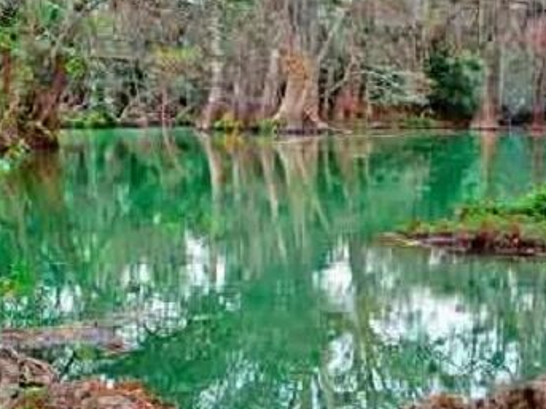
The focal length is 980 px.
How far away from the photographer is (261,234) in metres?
12.8

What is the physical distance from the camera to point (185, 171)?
21930 millimetres

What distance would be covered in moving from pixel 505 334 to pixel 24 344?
3.56 m

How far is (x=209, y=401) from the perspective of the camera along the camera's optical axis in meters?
6.14

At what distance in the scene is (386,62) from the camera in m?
38.1

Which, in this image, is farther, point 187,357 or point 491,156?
point 491,156

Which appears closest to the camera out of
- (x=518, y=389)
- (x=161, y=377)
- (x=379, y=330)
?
(x=518, y=389)

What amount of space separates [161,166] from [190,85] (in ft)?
57.1

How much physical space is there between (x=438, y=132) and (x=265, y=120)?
7.18 metres

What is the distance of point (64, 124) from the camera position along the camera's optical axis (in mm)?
38521

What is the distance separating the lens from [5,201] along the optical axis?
16.2 meters

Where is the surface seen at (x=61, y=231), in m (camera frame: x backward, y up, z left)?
(-13.31, -0.35, 2.71)

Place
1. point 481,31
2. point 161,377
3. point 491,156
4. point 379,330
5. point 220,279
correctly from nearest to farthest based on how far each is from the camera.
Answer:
point 161,377
point 379,330
point 220,279
point 491,156
point 481,31

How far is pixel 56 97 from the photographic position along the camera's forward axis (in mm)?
23554

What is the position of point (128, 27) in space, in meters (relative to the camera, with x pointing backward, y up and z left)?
(-16.70, 2.92, 2.35)

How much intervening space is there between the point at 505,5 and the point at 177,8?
26.4m

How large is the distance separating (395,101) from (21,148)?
35.9 metres

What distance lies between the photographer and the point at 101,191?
59.8 ft

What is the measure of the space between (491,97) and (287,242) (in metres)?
29.0

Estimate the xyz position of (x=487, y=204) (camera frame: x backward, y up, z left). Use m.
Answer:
(-12.31, 0.00, -2.75)

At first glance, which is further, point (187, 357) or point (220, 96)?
point (220, 96)

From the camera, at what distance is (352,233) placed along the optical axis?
12.6 meters

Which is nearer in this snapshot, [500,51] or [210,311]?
[210,311]
